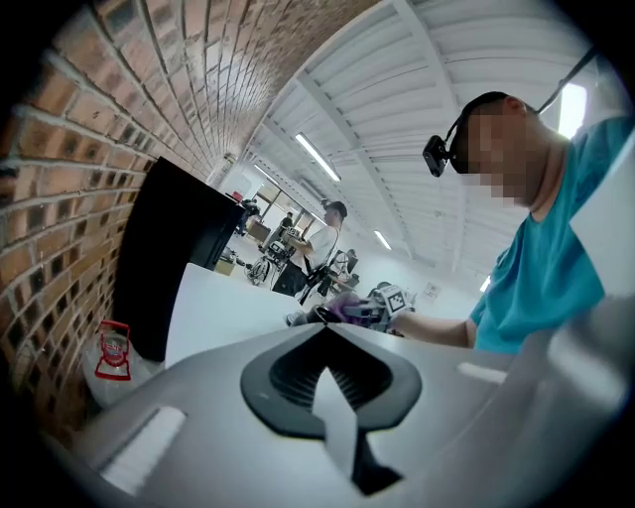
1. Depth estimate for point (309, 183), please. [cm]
Around 438.5 cm.
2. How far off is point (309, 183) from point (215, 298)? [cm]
Around 454.3 cm.
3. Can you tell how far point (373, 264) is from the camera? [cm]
Around 448.5 cm.
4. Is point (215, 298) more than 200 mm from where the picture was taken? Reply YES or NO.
YES.
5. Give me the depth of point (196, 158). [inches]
Around 29.6 in.
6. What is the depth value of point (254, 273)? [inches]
Around 96.5 in.
